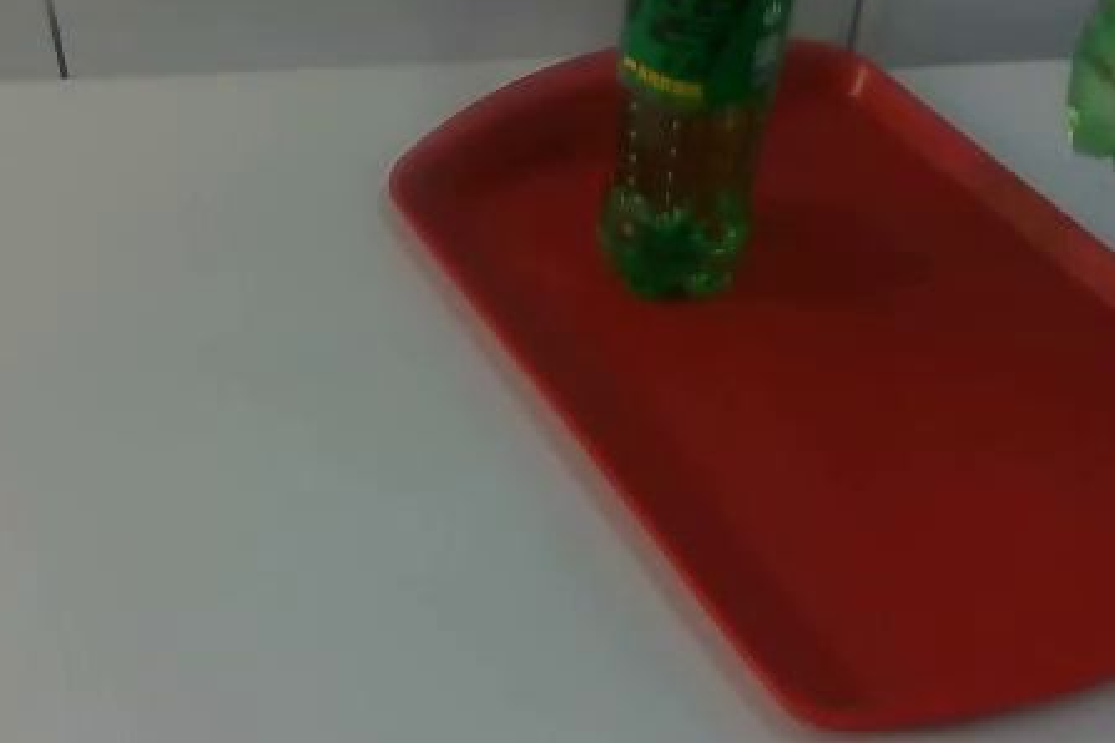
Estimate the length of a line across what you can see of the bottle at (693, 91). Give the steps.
Actual size ≈ 5.4 cm
Opposite edges: (623, 83), (769, 100)
Apparent size = √((769 - 623)² + (100 - 83)²) = 147 px
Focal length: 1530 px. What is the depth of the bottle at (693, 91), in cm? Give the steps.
Distance = focal length × actual size / apparent size = 1530 × 5.4 / 147 = 56.2 cm
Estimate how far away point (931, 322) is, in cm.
62.8
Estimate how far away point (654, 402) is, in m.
0.591
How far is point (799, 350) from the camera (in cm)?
61.4
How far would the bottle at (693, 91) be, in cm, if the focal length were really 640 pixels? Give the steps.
Distance = focal length × actual size / apparent size = 640 × 5.4 / 147 = 23.5 cm
